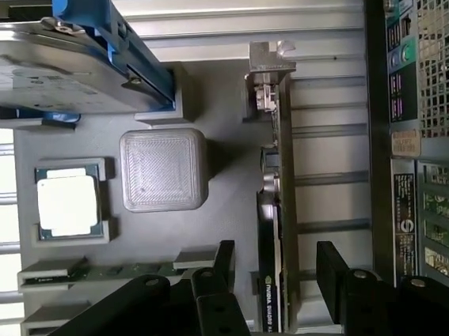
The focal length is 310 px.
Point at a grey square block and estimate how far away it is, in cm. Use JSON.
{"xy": [165, 170], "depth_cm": 10.5}
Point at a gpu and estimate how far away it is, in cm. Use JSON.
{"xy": [276, 221], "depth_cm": 17.3}
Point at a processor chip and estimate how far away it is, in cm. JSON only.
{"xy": [69, 201], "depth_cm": 22.5}
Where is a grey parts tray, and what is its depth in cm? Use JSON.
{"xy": [218, 118], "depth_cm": 24.5}
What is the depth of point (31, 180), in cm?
23.7
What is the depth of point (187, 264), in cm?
22.3
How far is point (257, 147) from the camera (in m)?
0.246
